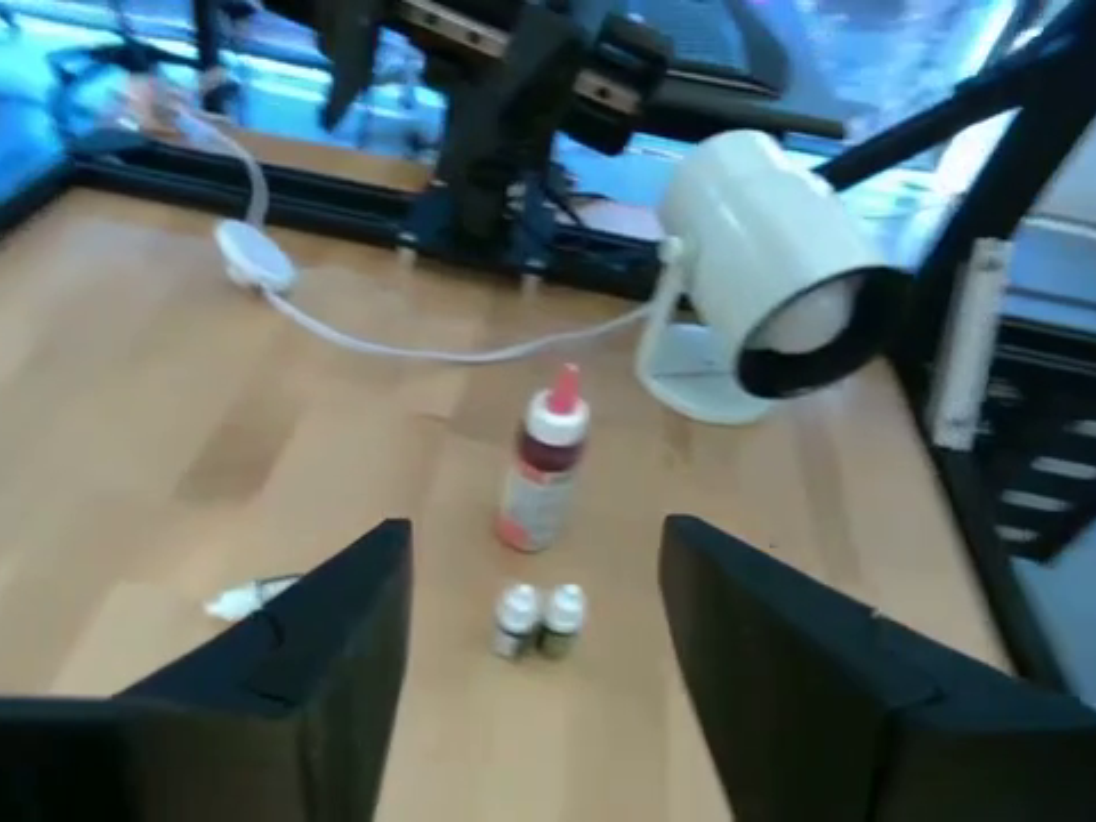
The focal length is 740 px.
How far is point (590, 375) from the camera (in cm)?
55.2
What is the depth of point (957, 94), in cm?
49.7
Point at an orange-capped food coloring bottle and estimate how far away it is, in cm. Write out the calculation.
Location: (555, 425)
Opposite edges: (516, 449), (575, 465)
Size in the image = sqrt((575 - 516)^2 + (465 - 449)^2) = 61 px
Physical size ≈ 3.1 cm
Depth = focal length * physical size / size in the image = 740 * 3.1 / 61 = 37.6 cm
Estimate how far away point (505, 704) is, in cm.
35.3
